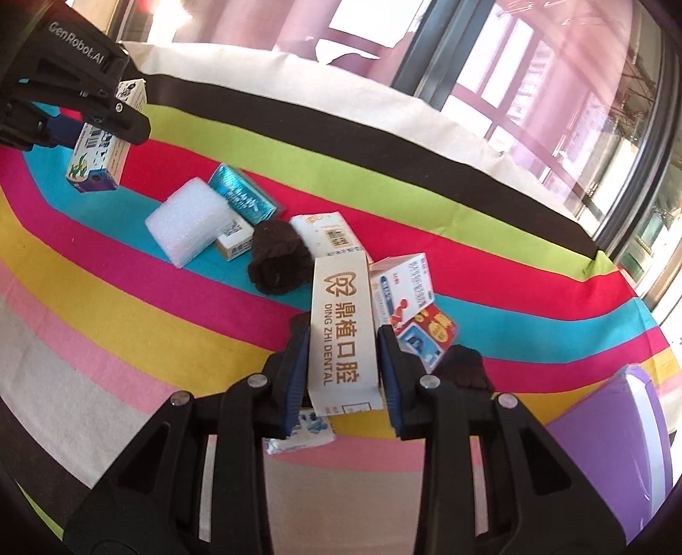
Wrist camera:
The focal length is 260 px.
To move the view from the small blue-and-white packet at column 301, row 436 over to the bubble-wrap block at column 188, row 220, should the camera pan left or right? Left
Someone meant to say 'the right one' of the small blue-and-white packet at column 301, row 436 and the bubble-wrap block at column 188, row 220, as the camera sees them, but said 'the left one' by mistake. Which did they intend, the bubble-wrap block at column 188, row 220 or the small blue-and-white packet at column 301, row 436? The small blue-and-white packet
